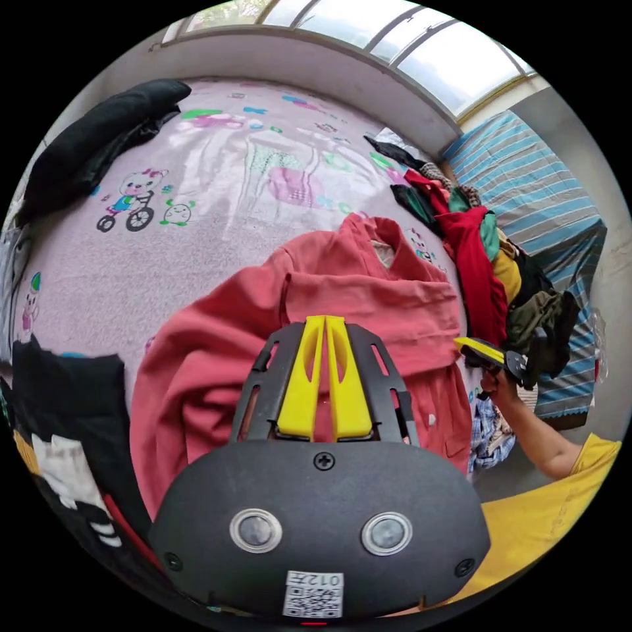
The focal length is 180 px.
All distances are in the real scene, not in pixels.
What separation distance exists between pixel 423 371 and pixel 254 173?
0.551m

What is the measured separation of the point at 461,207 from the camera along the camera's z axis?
0.548 meters

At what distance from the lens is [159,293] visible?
203 millimetres

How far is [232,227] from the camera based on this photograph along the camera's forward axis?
269 millimetres

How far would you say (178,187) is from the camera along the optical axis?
0.777 feet

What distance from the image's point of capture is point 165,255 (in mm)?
214

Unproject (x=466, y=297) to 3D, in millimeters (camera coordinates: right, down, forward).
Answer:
(547, -87, 548)

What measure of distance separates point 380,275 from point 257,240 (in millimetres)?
247

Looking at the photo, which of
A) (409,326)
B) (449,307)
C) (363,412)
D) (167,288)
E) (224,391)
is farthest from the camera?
(449,307)

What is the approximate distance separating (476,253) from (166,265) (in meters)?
0.841

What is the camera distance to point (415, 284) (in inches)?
14.47

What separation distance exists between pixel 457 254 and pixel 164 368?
2.910ft

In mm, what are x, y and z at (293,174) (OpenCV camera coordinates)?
(-60, -351, 358)

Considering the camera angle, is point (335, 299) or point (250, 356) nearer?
point (250, 356)

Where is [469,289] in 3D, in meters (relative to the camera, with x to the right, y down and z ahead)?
(0.542, -0.111, 0.526)

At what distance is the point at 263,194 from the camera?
0.309 meters

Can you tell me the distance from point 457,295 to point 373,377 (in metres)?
0.690

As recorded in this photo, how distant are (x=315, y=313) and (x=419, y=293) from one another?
0.861ft

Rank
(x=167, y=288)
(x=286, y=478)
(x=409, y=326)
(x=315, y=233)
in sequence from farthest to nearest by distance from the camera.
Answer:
(x=409, y=326)
(x=315, y=233)
(x=167, y=288)
(x=286, y=478)

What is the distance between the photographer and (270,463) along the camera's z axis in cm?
4.5

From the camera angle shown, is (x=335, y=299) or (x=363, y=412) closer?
(x=363, y=412)

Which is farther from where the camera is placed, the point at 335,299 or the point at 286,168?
the point at 286,168

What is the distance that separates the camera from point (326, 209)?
37.1 cm
